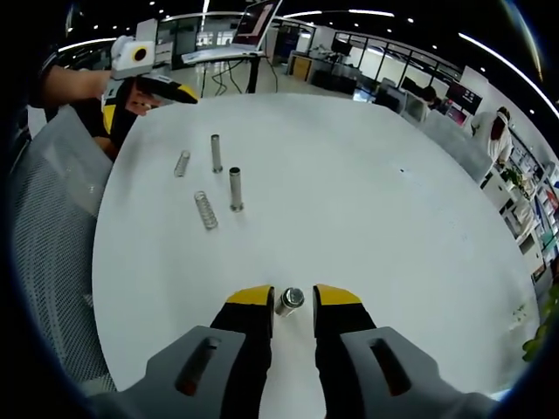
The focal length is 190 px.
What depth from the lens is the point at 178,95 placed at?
0.204 m

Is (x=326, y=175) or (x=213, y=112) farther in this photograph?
(x=213, y=112)

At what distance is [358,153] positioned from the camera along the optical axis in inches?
14.76

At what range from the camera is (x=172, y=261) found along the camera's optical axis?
0.528ft

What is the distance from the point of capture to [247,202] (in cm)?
23.2

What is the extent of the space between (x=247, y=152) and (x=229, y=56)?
1.381 feet

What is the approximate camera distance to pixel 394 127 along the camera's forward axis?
61.1 centimetres

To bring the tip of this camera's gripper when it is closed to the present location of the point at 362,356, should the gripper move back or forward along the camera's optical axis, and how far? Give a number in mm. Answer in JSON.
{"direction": "back", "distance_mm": 82}

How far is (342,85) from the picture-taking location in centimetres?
389.9

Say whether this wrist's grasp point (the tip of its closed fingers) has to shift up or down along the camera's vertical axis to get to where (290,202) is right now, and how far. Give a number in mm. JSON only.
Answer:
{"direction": "up", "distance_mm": 68}

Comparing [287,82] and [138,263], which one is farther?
[287,82]

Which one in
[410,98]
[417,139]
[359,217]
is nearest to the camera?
[359,217]

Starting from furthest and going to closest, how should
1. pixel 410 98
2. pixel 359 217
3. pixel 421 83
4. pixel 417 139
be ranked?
pixel 421 83 > pixel 410 98 > pixel 417 139 > pixel 359 217

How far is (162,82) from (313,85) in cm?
485.4

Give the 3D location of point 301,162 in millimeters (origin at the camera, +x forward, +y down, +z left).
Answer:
(308, -75, -25)

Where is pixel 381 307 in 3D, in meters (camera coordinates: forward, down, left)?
(0.161, 0.110, -0.103)

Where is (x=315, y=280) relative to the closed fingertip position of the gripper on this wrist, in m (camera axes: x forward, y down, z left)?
(0.051, 0.013, -0.025)

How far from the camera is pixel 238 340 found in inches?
2.16

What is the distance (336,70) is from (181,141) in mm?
5107

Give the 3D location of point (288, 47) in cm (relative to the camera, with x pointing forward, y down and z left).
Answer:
(379.8, -451.5, -4.7)

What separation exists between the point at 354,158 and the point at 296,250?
24.9 cm

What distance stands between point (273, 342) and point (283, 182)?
20.5 cm

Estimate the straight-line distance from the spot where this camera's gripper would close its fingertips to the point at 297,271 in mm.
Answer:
56

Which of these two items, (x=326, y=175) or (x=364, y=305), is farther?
(x=326, y=175)

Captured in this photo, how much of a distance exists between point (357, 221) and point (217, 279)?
0.618ft

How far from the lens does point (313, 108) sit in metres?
0.530

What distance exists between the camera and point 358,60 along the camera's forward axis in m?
3.746
